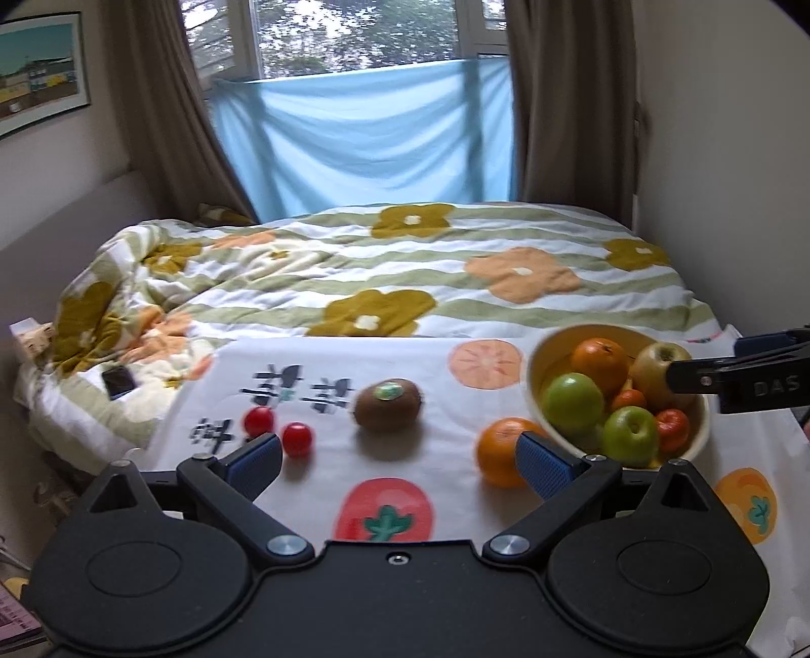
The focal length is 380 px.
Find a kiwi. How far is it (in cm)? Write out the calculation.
Location: (389, 405)
Opposite edges: (355, 405), (420, 405)
Size in the image = 420 − 355 = 65 px
True size ≈ 5.9 cm
Depth = focal length × true size ÷ size in the image = 380 × 5.9 ÷ 65 = 34.5 cm
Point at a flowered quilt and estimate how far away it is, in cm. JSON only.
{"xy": [167, 291], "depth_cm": 97.1}
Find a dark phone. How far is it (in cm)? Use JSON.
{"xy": [119, 382], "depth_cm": 72.4}
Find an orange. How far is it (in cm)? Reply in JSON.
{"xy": [499, 439], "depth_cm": 27.3}
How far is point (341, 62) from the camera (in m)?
1.206
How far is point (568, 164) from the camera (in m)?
1.248
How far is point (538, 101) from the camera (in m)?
1.096
